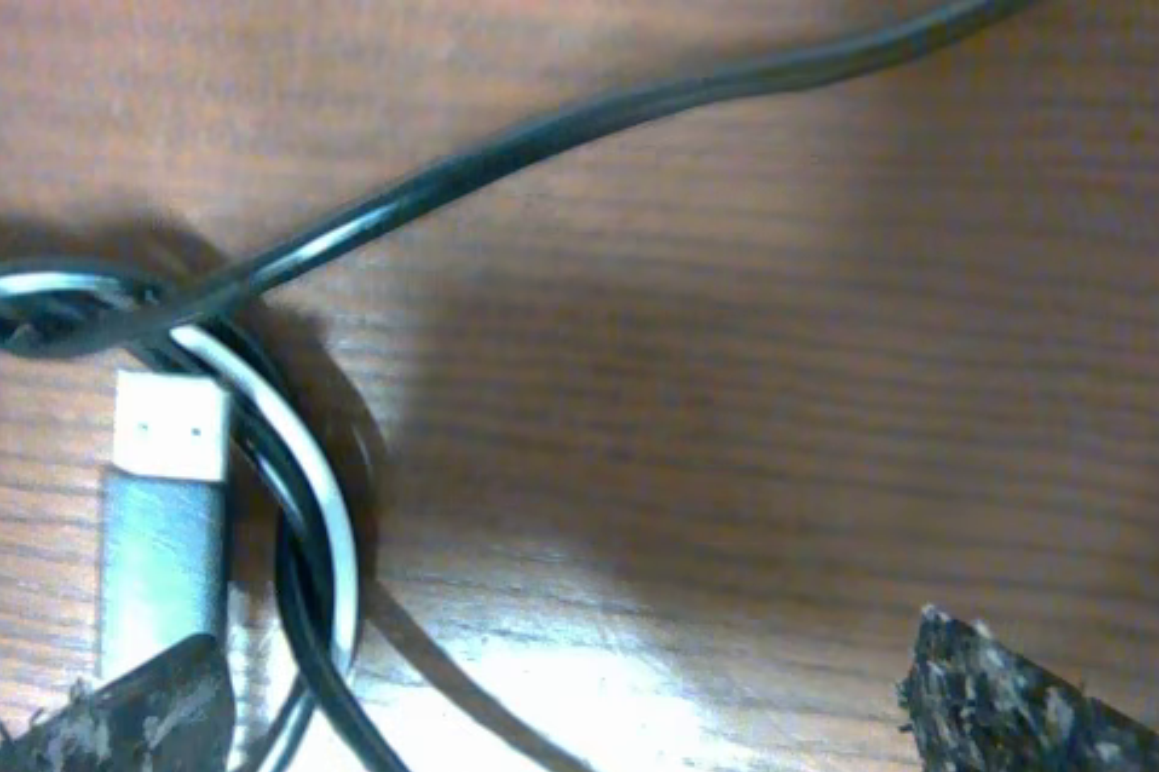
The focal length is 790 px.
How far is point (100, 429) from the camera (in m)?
0.117
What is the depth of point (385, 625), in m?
0.116
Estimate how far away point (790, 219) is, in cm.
10.6
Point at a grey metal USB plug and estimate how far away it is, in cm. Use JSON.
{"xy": [163, 494], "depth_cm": 11.0}
